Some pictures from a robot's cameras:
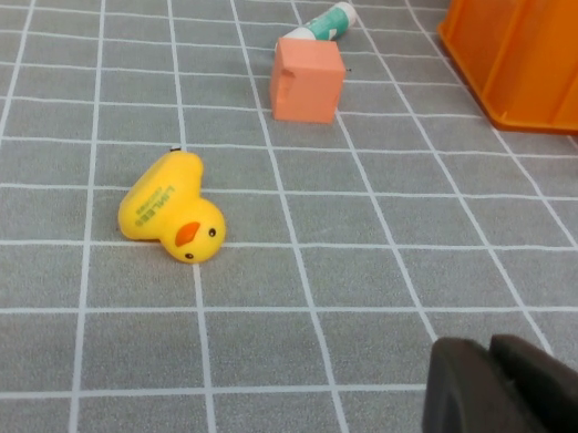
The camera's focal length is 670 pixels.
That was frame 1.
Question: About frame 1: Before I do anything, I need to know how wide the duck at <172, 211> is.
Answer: 4.5 centimetres

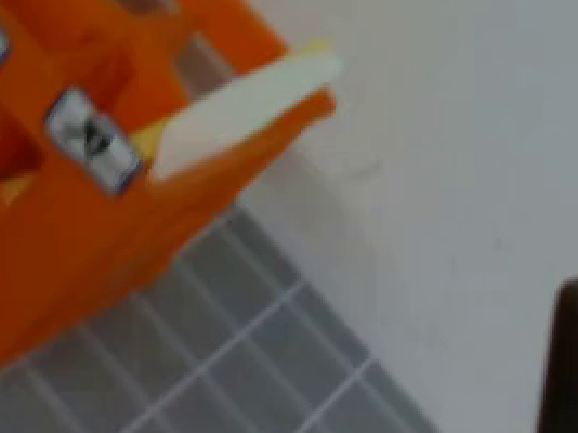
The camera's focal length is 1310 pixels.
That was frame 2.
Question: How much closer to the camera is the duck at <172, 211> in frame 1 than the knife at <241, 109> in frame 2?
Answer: 15.7 centimetres

